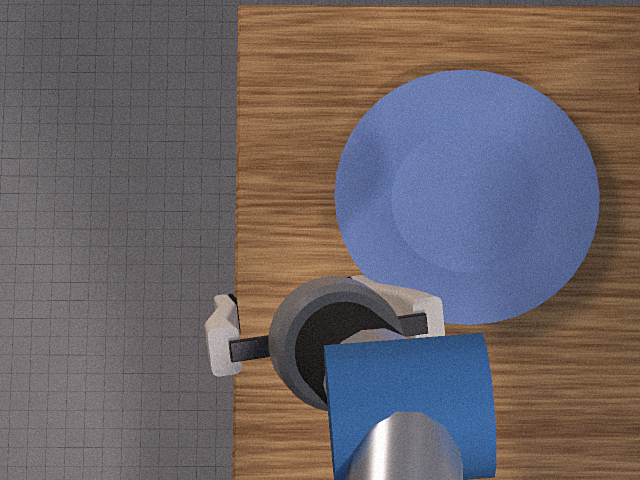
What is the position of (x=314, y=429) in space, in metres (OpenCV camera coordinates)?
(-0.004, 0.124, 1.391)

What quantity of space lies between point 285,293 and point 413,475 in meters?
0.478

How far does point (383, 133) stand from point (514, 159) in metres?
0.090

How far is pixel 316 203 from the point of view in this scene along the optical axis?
1430mm

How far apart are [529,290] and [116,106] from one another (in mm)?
836

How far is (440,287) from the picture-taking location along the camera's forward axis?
55.28 inches

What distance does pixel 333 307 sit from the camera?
113.2 centimetres

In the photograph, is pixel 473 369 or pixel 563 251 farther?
pixel 563 251

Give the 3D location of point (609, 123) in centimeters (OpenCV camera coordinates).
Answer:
(19.7, -7.9, 144.4)

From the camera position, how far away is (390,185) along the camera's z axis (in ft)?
4.685

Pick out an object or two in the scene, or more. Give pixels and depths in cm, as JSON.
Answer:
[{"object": "plate", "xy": [468, 194], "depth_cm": 142.7}]

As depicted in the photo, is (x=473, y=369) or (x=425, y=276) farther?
(x=425, y=276)

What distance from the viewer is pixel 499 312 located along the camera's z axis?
139.5 centimetres

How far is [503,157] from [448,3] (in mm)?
762

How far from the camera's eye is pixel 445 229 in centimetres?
142.1

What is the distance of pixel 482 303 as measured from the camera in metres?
1.399

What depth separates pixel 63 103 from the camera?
2.145m
